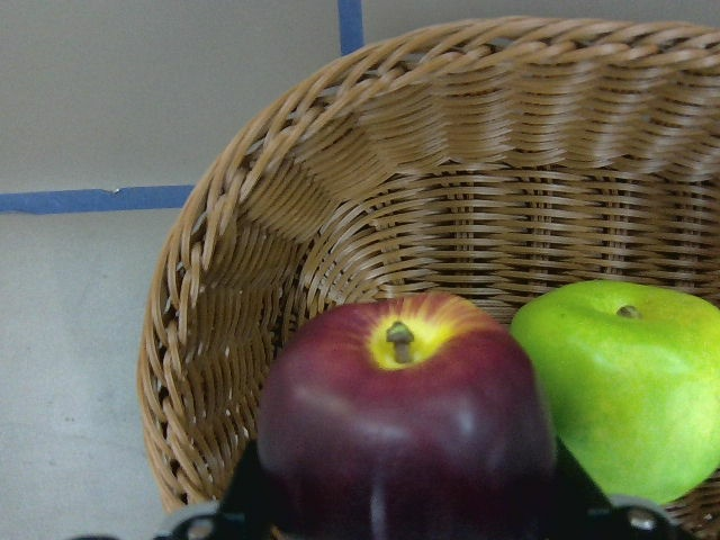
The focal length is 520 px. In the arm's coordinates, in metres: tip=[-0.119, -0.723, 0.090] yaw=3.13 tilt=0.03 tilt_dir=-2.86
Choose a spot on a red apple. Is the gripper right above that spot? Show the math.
Red apple: pixel (403, 424)
Spot straight below the gripper: (400, 458)
Error right in the picture: about -0.003 m
Error up in the picture: about 0.027 m
Picture right, in the arm's axes = (cos(yaw), sin(yaw)) = (cos(3.13), sin(3.13)) = (-1.000, 0.012)
Picture up, in the arm's axes = (-sin(yaw), cos(yaw)) = (-0.012, -1.000)
Move = error right * picture right + error up * picture up = -0.003 * (-1.000, 0.012) + 0.027 * (-0.012, -1.000) = (0.003, -0.027) m
New position = tip + move = (-0.119, -0.723) + (0.003, -0.027) = (-0.116, -0.750) m
Length of the move = sqrt(0.003^2 + (-0.027)^2) = 0.027 m
Lined up (within 0.02 m)? 0.027 >= 0.02, so no
